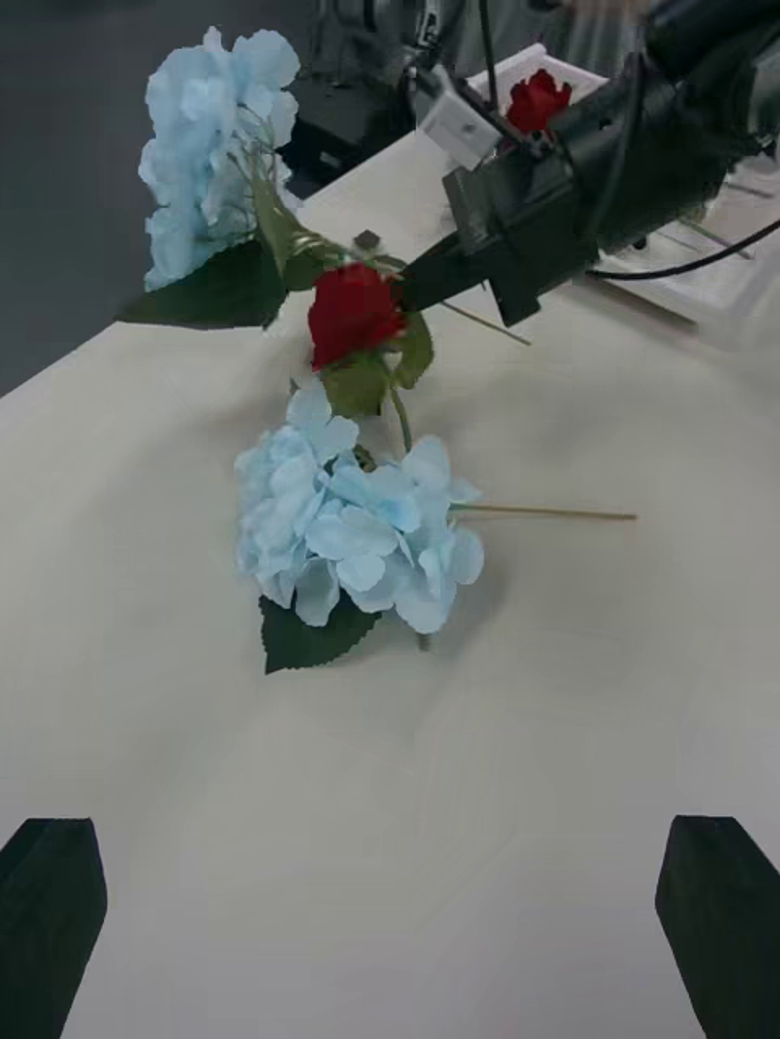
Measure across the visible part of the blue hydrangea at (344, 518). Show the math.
Physical span ~ 16.0 cm
Opposite edges: (236, 467), (474, 579)
Apparent span = sqrt((474 - 236)**2 + (579 - 467)**2) = 263 px
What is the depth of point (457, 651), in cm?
38.8
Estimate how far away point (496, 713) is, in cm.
36.8
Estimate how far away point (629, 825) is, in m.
0.342
